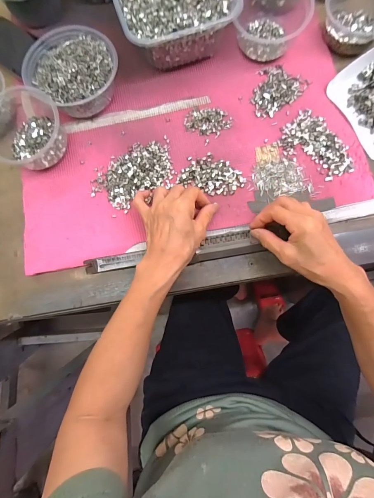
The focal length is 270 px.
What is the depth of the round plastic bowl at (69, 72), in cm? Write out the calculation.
Edges: (21, 70), (117, 70)
Physical size ≈ 15.0 cm
Apparent size = 117 - 21 = 96 px
Depth = focal length × physical size / apparent size = 270 × 15.0 / 96 = 42.2 cm
